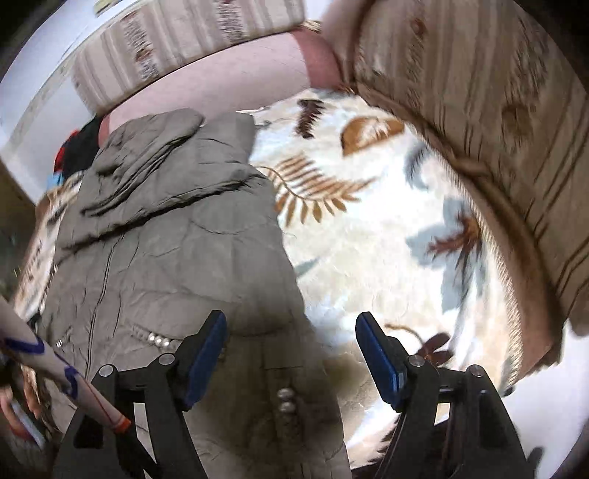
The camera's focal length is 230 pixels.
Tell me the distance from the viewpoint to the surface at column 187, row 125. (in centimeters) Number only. 28.2
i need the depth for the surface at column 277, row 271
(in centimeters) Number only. 18.6
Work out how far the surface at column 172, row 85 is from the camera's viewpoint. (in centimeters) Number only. 44.1
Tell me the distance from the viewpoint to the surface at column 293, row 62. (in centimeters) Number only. 44.5
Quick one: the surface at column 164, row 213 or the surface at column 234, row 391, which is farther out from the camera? surface at column 164, row 213
